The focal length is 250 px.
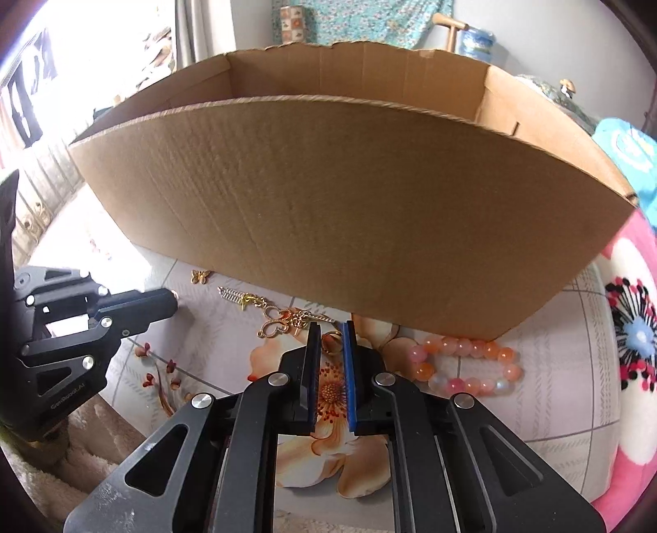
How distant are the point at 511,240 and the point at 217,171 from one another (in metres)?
0.095

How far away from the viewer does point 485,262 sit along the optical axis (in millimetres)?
74

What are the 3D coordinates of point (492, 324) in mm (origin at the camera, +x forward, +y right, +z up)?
(109, 80, -27)

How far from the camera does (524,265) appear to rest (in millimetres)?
68

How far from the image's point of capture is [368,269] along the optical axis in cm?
9.9

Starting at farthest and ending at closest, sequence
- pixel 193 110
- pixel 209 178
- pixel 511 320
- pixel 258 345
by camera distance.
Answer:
pixel 258 345 > pixel 511 320 > pixel 209 178 > pixel 193 110

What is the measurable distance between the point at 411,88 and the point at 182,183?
0.232 metres

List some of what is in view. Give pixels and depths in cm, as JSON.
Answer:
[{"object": "gold butterfly charm", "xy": [200, 276], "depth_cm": 15.5}, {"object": "amber stone", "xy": [330, 343], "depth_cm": 12.6}, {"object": "butterfly pendant", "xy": [274, 320], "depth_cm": 13.9}]

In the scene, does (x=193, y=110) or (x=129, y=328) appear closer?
(x=193, y=110)

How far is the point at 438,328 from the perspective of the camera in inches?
5.12

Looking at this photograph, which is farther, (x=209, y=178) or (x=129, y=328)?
(x=129, y=328)

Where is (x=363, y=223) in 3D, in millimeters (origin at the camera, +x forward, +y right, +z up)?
(77, 9, 15)

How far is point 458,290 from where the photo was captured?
3.67 inches

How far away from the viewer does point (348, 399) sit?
3.03 inches

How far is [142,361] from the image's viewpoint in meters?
0.120

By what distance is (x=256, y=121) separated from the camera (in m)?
0.053

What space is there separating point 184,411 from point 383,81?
289mm

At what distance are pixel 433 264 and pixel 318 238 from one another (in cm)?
4.2
